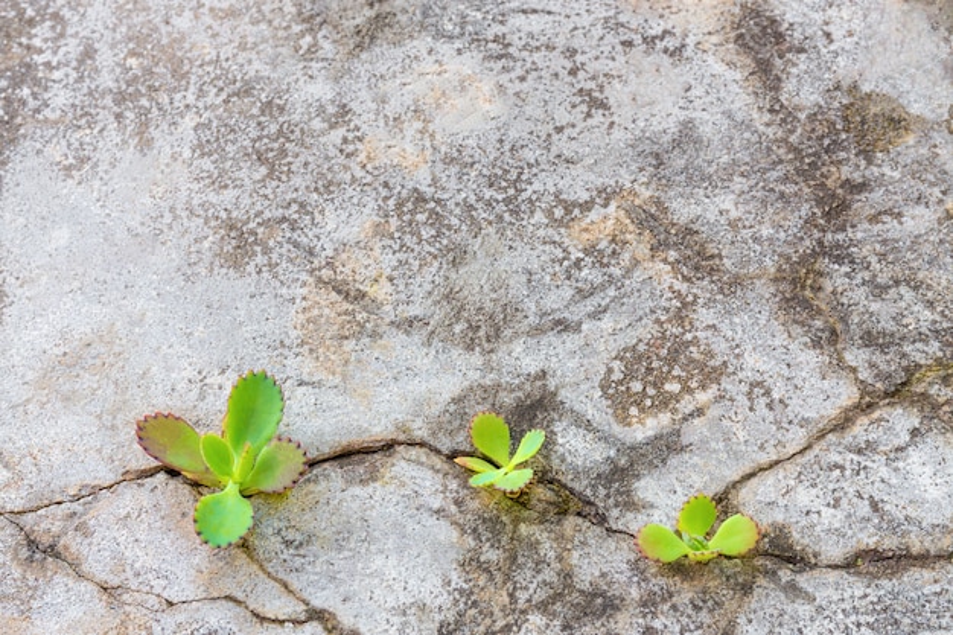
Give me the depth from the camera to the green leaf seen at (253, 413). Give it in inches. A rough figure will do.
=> Depth: 27 in.
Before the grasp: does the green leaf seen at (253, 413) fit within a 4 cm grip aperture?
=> Yes
